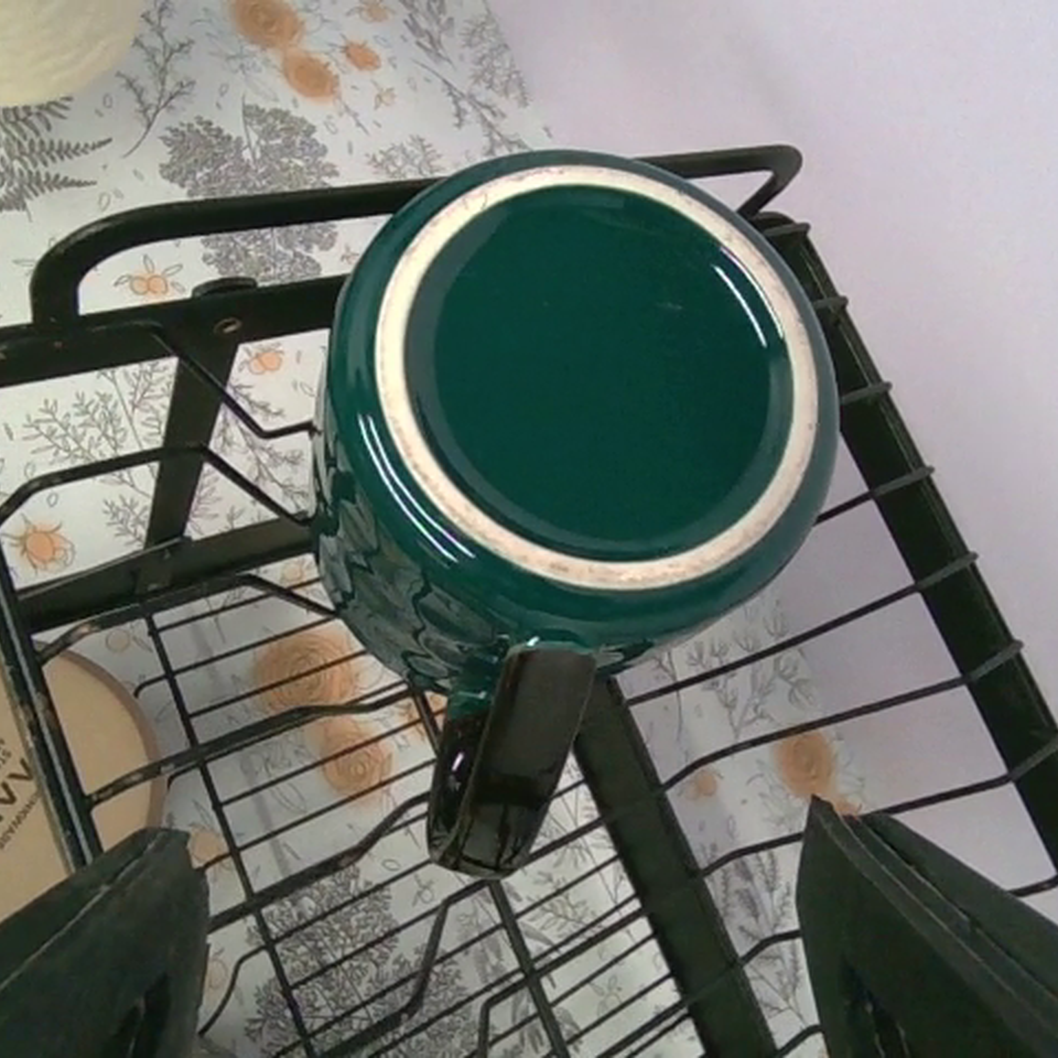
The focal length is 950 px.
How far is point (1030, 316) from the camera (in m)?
0.366
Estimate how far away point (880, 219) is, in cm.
40.9
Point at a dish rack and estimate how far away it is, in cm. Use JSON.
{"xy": [192, 578], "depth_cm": 35.0}
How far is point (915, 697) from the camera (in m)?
0.459
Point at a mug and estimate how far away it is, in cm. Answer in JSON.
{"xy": [574, 450], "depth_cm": 13.9}
